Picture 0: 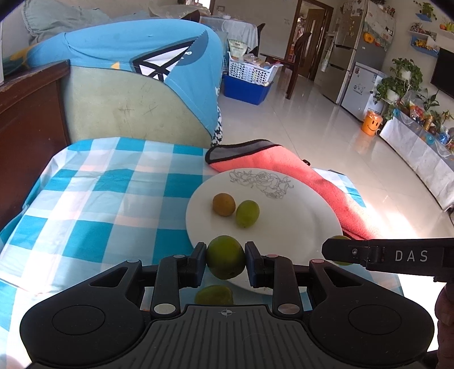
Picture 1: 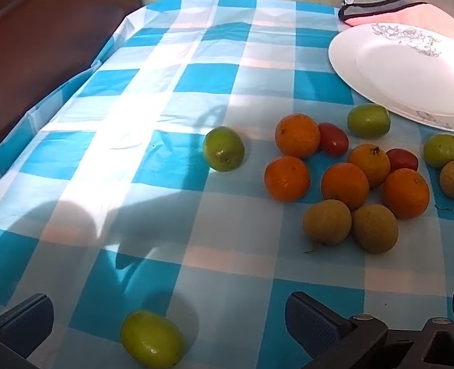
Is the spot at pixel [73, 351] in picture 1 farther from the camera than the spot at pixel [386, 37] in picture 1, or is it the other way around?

spot at pixel [386, 37] in picture 1

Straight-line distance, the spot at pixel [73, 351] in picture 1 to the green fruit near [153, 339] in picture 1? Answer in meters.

0.058

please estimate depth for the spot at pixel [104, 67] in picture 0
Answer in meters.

0.275

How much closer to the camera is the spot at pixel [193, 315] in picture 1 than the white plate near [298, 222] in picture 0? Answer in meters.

0.082

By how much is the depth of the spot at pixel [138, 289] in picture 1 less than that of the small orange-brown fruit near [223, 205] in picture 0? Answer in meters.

0.050

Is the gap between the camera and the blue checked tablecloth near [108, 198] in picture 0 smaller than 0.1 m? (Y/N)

N

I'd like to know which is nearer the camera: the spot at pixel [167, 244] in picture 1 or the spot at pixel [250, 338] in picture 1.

spot at pixel [250, 338] in picture 1

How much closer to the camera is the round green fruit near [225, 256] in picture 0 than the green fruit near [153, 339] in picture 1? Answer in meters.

0.026

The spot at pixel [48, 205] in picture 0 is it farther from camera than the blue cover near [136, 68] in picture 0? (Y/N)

N

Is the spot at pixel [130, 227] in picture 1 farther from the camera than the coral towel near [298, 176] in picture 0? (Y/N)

N

